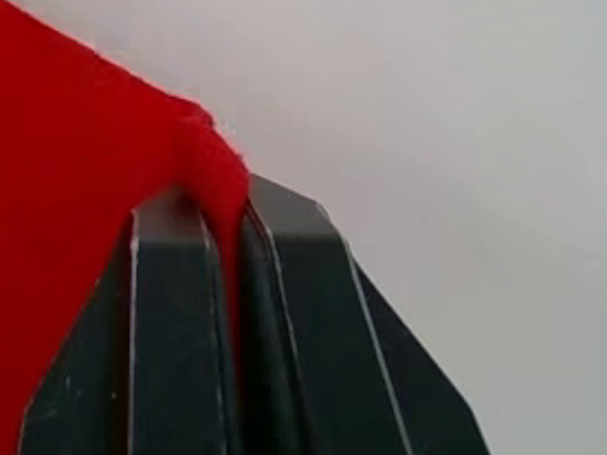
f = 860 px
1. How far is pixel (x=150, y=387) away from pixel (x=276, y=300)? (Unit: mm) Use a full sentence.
The segment joining pixel (x=150, y=387) and pixel (x=276, y=300) has a length of 13 mm.
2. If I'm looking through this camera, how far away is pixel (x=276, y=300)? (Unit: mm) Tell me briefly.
The range from the camera to pixel (x=276, y=300) is 70 mm.
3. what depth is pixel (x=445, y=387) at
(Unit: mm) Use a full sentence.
Relative to the camera, pixel (x=445, y=387) sits at a depth of 67 mm.
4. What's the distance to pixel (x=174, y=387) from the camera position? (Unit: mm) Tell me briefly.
Along the camera's viewing axis, pixel (x=174, y=387) is 62 mm out.
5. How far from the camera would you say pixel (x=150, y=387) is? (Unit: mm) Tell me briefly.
The picture puts pixel (x=150, y=387) at a depth of 61 mm.
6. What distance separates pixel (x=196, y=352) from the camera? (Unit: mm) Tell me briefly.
The picture puts pixel (x=196, y=352) at a depth of 64 mm.
